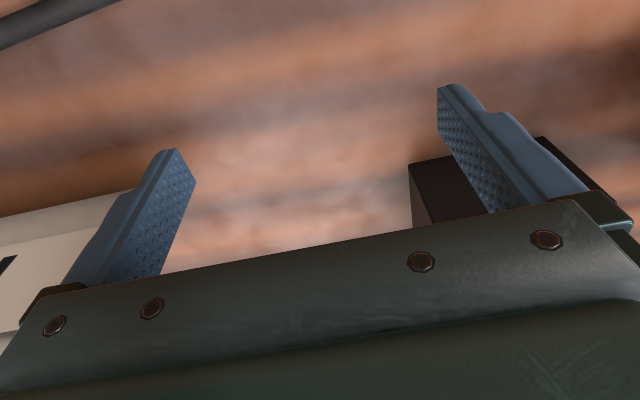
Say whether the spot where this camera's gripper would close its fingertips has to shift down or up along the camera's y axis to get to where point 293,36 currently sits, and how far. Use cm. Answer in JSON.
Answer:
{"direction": "up", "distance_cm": 6.0}

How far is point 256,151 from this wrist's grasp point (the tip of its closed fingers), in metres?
0.084

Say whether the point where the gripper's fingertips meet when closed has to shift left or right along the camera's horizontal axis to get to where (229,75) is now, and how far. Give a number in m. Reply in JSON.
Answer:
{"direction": "left", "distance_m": 0.045}

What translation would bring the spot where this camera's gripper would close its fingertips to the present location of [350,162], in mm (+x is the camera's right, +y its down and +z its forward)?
(26, 1, 84)

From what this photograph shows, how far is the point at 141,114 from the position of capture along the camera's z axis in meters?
0.207

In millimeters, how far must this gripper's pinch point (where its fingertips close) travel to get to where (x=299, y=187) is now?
98

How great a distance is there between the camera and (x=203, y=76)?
19.4cm

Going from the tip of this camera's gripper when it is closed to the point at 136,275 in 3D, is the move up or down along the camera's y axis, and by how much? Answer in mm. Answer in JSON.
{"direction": "down", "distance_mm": 50}

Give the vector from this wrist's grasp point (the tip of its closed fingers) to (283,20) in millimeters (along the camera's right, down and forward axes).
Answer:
(-13, -66, 28)

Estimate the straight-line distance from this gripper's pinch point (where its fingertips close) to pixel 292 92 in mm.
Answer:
64

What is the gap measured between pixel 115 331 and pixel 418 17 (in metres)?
0.188

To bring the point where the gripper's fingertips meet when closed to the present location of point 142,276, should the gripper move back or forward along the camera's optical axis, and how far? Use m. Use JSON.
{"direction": "back", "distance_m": 0.039}

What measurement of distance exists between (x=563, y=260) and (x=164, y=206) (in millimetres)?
124

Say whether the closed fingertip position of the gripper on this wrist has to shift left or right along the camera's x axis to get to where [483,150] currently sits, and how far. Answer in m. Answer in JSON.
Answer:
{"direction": "right", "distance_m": 0.054}

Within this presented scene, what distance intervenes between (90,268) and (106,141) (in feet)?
0.487

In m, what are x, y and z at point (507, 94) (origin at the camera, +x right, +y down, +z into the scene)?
(0.113, -0.064, 0.208)

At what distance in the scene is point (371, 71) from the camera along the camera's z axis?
0.644 ft

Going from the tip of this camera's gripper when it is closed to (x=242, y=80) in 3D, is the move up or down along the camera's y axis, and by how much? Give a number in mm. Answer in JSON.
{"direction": "up", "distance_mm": 41}

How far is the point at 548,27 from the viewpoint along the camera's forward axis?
18.5cm

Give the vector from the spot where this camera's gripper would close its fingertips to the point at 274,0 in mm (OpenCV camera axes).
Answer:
(-17, -73, 22)
